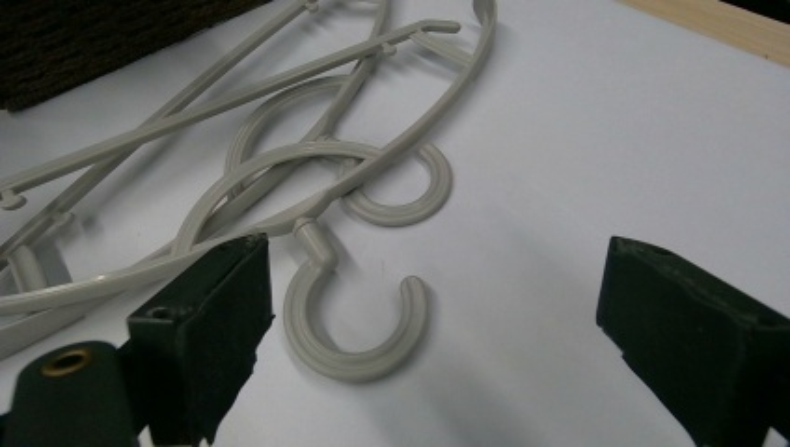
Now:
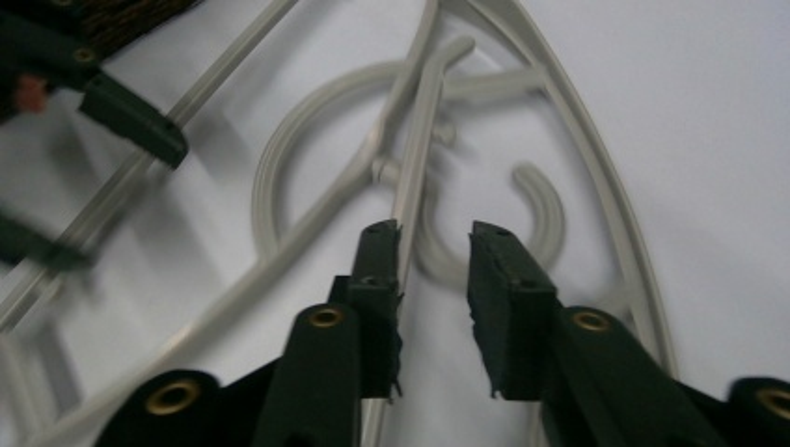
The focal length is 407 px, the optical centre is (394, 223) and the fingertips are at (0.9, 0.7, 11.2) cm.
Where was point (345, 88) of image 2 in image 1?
[303, 92]
